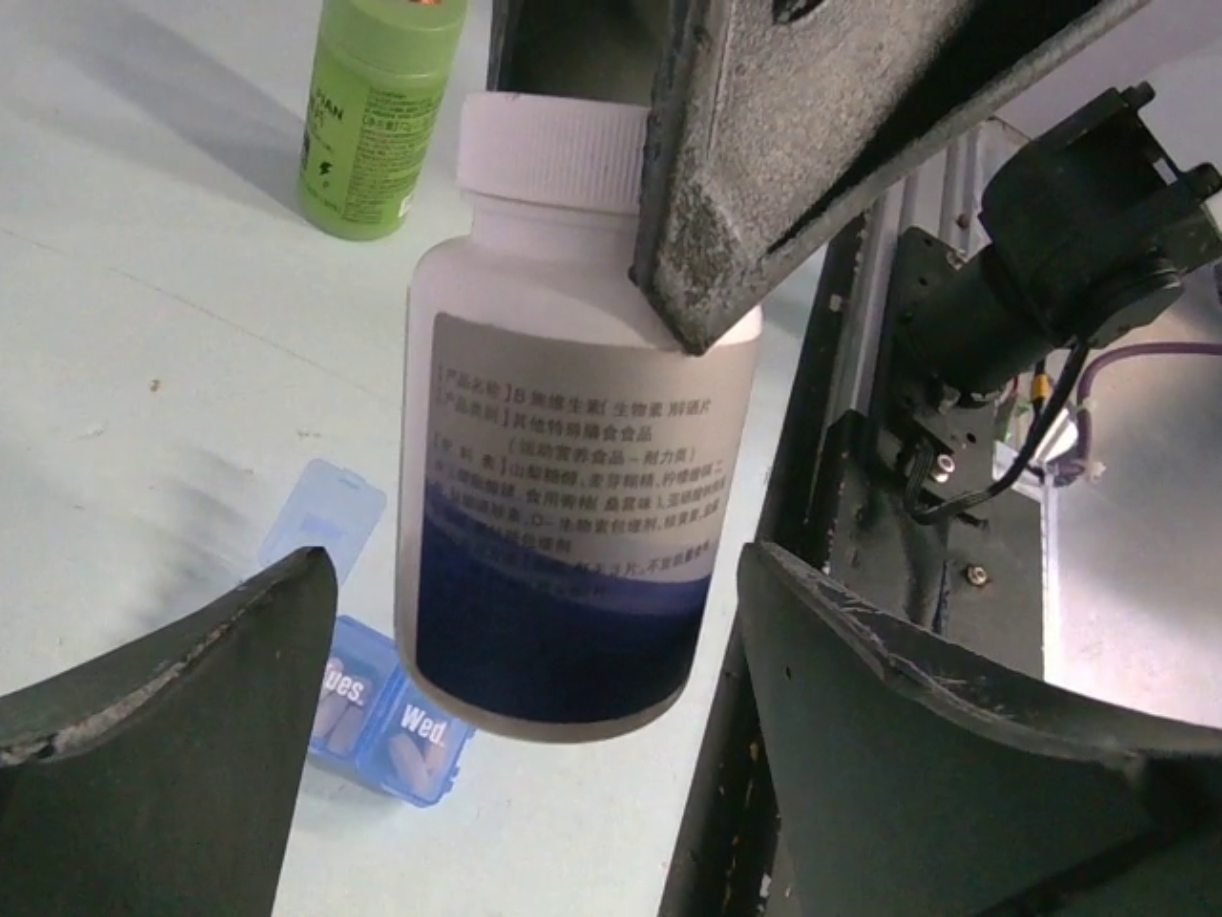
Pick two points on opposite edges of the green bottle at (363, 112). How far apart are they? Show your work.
Real size ≈ 4.7 cm
Edges: (308, 103), (433, 124)
Apparent size = √((433 - 308)² + (124 - 103)²) = 127 px
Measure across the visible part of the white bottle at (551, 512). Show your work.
Real size ≈ 8.3 cm
Edges: (514, 736), (619, 105)
Apparent size = √((619 - 514)² + (736 - 105)²) = 640 px
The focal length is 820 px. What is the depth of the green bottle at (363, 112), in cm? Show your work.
Distance from the camera = focal length × real size / apparent size = 820 × 4.7 / 127 = 30.3 cm
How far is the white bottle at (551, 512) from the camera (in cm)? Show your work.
Distance from the camera = focal length × real size / apparent size = 820 × 8.3 / 640 = 10.6 cm
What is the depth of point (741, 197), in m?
0.094
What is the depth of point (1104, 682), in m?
0.390
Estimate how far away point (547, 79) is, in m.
0.116
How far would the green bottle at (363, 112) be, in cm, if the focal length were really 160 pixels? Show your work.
Distance from the camera = focal length × real size / apparent size = 160 × 4.7 / 127 = 5.9 cm
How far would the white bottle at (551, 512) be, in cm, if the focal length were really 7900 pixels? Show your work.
Distance from the camera = focal length × real size / apparent size = 7900 × 8.3 / 640 = 102.5 cm
